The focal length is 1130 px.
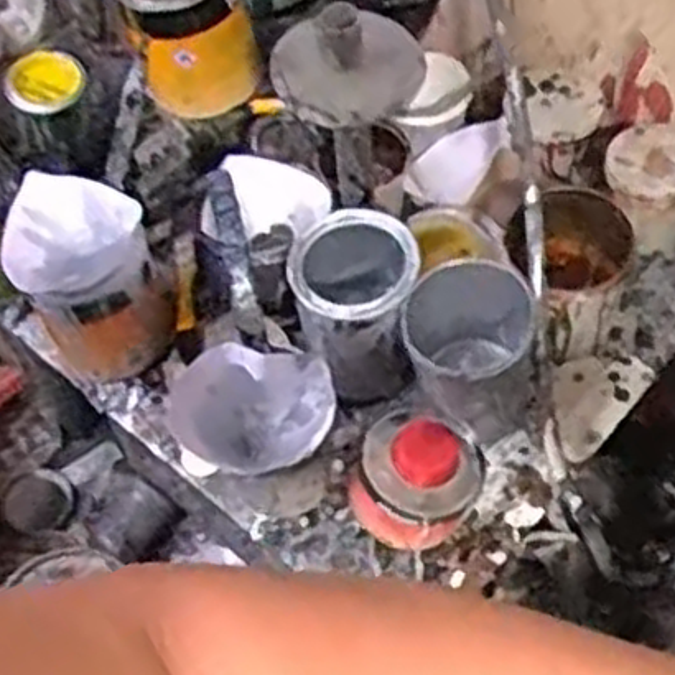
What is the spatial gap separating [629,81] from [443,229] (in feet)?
0.74

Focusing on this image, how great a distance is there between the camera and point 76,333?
3.256 feet

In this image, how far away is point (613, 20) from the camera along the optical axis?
40.59 inches

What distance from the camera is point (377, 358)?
971mm

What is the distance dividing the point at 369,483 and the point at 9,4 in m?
0.67

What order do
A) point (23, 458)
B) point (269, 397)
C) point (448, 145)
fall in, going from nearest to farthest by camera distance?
point (269, 397), point (448, 145), point (23, 458)

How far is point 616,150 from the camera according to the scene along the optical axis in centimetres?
103.1

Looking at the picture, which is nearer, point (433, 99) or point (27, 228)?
point (27, 228)

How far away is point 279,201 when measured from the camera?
1.05m

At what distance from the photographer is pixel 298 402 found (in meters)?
0.90

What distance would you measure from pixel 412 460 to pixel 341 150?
10.01 inches

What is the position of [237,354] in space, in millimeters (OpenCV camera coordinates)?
(-78, 13, 892)

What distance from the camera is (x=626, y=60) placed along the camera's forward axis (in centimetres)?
104.2

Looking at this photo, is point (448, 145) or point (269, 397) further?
point (448, 145)

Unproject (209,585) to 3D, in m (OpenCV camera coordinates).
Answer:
(-0.040, 0.078, 0.362)

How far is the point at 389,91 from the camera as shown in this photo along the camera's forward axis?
834mm

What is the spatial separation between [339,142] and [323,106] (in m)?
0.07

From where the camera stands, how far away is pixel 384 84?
832mm

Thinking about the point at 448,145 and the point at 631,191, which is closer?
the point at 631,191

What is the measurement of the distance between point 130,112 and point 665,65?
480mm

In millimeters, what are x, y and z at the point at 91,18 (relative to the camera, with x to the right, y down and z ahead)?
(-239, -310, 1105)

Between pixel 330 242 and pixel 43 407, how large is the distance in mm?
786

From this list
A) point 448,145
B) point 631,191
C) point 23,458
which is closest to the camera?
point 631,191
